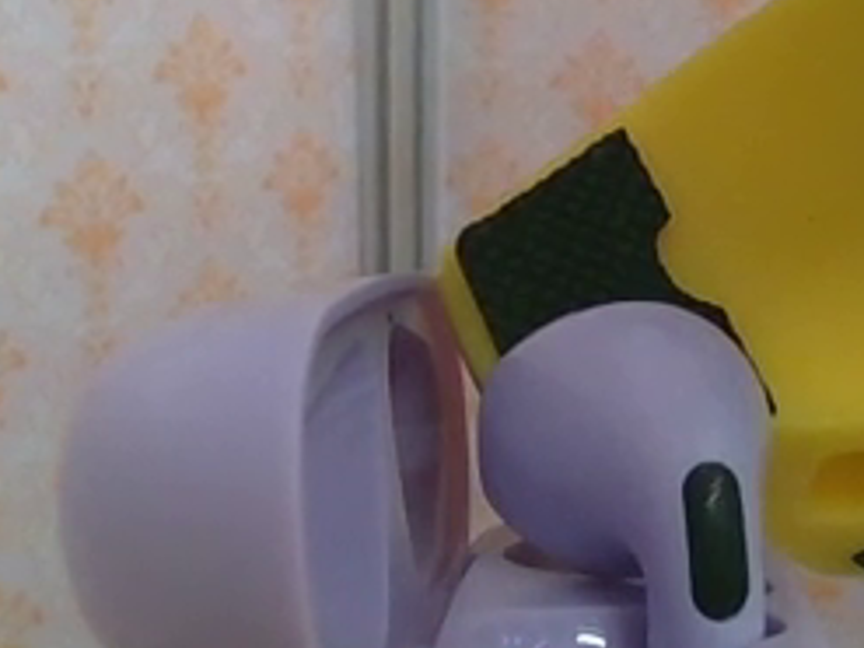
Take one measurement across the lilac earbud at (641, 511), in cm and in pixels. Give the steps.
Physical size ≈ 1.5 cm
Edges: (498, 511), (764, 511)
Size in pixels = 764 - 498 = 266 px
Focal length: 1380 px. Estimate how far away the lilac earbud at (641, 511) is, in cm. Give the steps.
Depth = focal length * physical size / size in pixels = 1380 * 1.5 / 266 = 7.8 cm
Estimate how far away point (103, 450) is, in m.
0.070
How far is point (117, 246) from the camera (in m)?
0.657
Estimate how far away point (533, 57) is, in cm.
76.6
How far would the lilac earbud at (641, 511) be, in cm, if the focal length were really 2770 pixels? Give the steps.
Depth = focal length * physical size / size in pixels = 2770 * 1.5 / 266 = 15.6 cm
